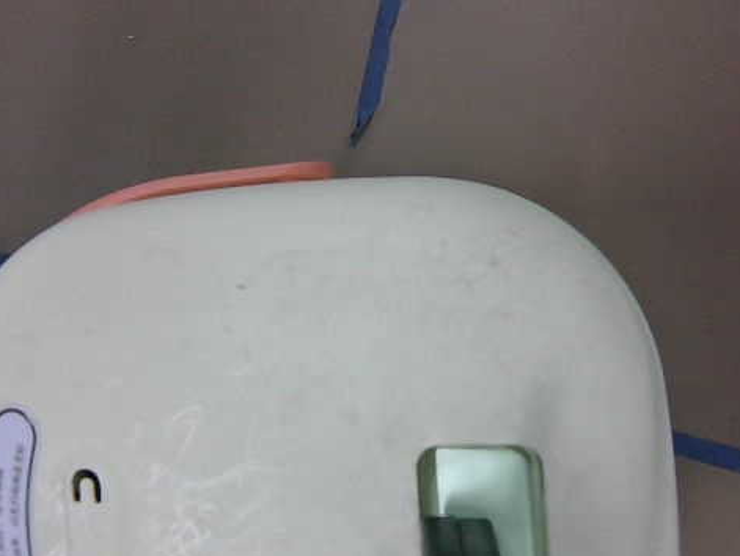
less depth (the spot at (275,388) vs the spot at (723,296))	The spot at (275,388)
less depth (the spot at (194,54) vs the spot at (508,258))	The spot at (508,258)
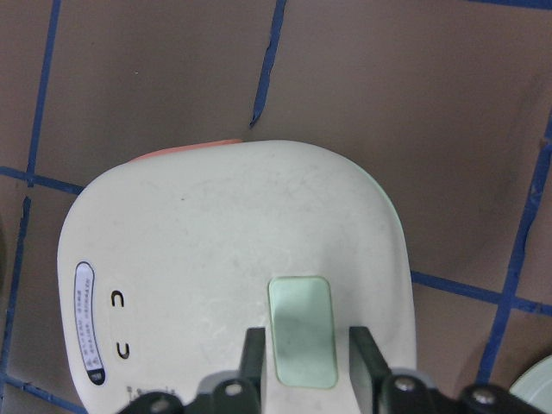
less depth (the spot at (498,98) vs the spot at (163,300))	The spot at (163,300)
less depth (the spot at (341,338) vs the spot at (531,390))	The spot at (341,338)
